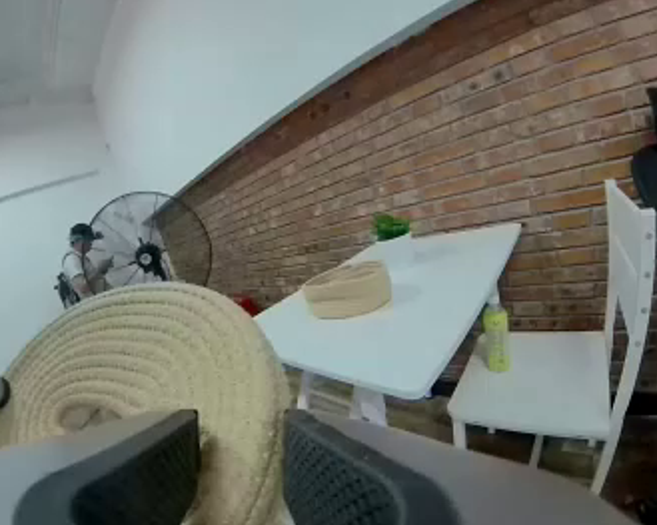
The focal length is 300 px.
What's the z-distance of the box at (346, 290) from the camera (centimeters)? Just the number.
69
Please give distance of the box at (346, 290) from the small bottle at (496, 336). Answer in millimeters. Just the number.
444
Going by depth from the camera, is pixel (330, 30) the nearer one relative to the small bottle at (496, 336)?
no
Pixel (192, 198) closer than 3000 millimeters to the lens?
yes
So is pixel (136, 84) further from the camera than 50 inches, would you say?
yes
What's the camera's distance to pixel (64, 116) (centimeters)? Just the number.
223
